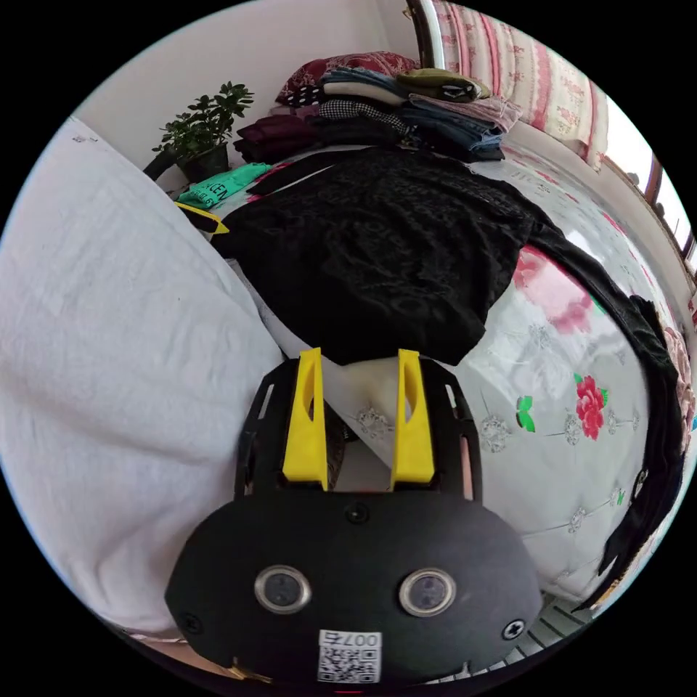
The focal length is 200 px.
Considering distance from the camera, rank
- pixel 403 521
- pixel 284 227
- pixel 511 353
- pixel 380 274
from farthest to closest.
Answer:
1. pixel 284 227
2. pixel 380 274
3. pixel 511 353
4. pixel 403 521

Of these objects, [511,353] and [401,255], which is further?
[401,255]

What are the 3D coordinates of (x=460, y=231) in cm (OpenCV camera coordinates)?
(19.9, -22.1, 29.4)

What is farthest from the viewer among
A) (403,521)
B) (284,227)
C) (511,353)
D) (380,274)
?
(284,227)

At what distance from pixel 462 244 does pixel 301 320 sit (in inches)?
11.33

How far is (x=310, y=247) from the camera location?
0.973ft

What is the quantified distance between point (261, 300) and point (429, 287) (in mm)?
233

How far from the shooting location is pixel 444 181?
38.8 centimetres

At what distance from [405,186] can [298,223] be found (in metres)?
0.277

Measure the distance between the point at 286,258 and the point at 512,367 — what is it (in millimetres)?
348

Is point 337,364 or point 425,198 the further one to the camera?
point 425,198

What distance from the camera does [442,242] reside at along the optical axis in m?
0.287

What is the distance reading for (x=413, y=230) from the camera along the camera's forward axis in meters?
0.303

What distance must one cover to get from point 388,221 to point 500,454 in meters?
0.386

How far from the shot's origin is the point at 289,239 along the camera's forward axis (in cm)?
30.9

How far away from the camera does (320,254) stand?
0.938 feet

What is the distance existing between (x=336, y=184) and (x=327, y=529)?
59.5 centimetres

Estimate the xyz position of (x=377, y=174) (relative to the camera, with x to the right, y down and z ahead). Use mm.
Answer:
(73, -469, 406)

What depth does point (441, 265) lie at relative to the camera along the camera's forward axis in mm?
267

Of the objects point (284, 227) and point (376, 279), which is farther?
point (284, 227)

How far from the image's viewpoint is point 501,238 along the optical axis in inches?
10.78

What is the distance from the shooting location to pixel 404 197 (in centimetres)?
35.4

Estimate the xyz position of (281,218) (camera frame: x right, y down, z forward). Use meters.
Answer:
(-0.139, -0.277, 0.348)
